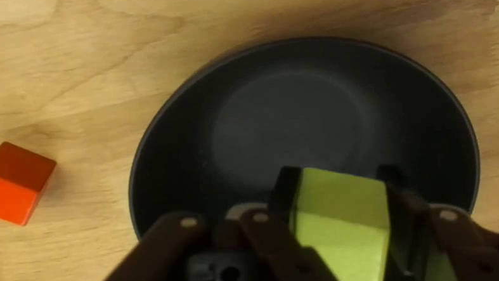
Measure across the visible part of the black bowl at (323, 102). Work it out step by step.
Physical span ≈ 14.6 cm
Opposite edges: (139, 144), (467, 117)
Apparent span = √((467 - 139)² + (144 - 117)²) = 329 px
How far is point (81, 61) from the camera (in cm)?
25.7
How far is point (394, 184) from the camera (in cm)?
16.2
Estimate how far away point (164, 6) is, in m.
0.244
